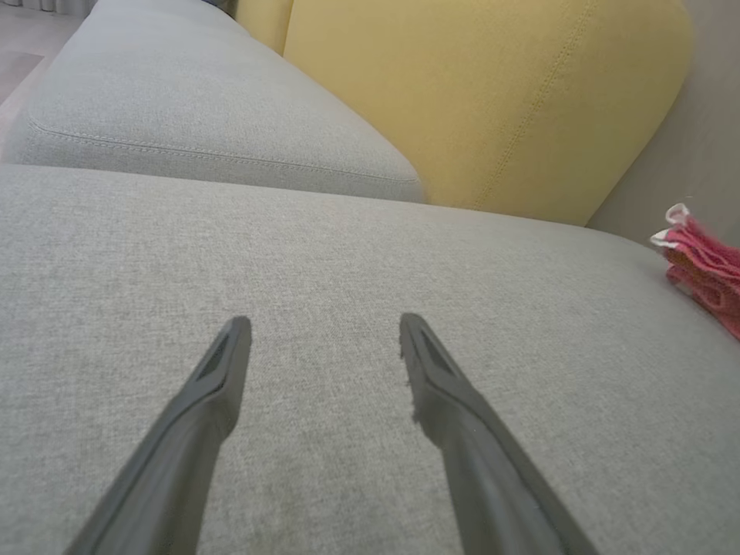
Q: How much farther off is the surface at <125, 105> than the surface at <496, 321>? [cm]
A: 18.0
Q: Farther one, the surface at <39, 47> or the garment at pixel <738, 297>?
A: surface at <39, 47>
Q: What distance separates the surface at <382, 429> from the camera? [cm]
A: 13.9
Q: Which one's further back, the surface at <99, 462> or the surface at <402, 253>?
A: surface at <402, 253>
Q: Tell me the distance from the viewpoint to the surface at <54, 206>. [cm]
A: 18.5
